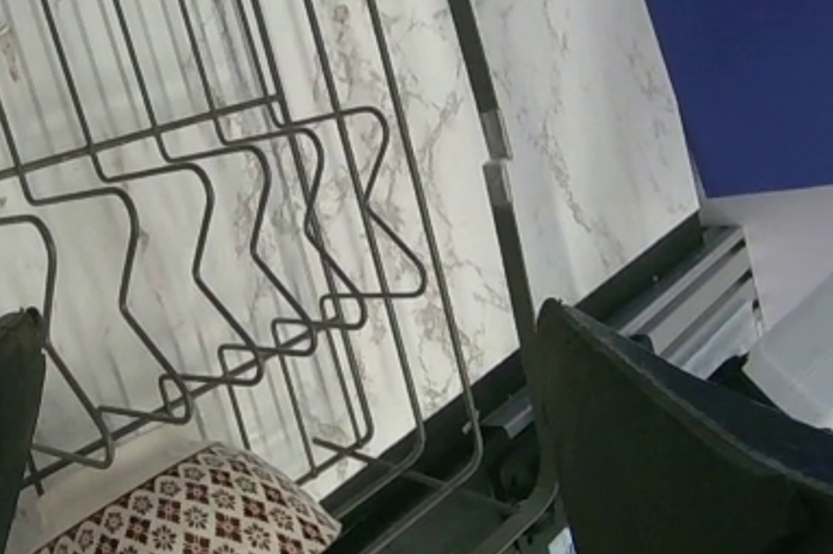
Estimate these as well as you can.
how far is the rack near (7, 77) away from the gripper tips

Estimated at 22.9 centimetres.

